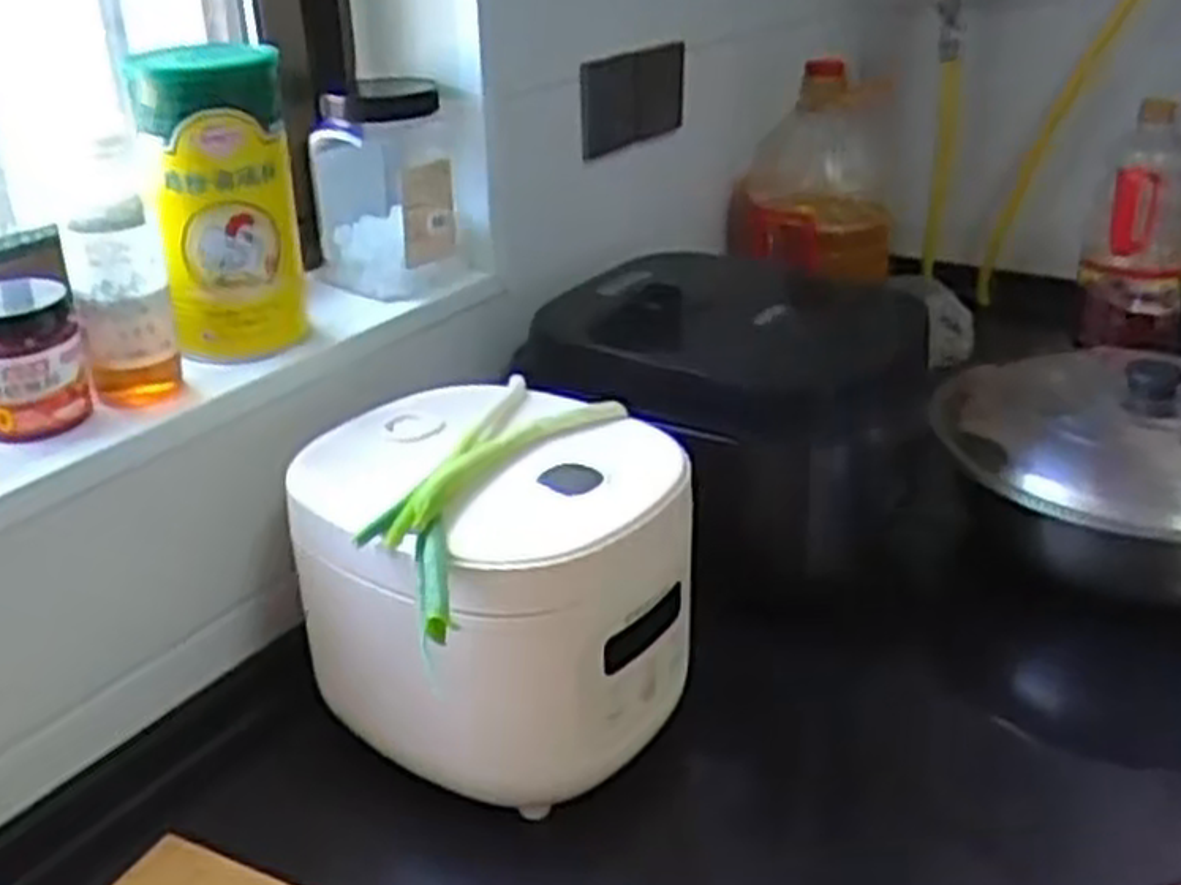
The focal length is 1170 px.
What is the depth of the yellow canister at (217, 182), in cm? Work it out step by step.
Edges: (199, 43), (237, 362)
Physical size ≈ 21.7 cm
Apparent size = √((237 - 199)² + (362 - 43)²) = 321 px
Distance from the camera = focal length · physical size / apparent size = 1170 · 21.7 / 321 = 79.1 cm
